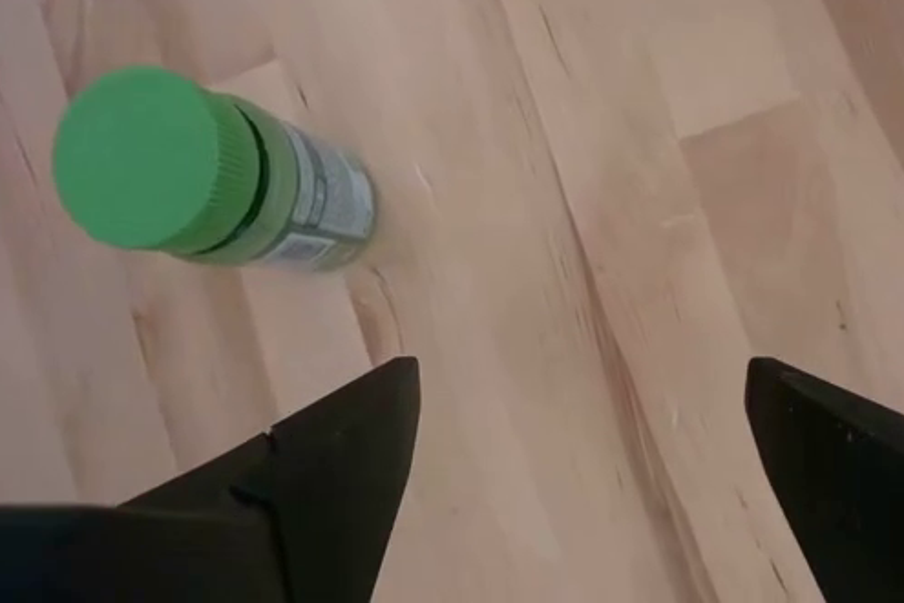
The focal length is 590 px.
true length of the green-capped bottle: 9.9 cm
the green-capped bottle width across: 4.4 cm
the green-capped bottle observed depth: 13.4 cm
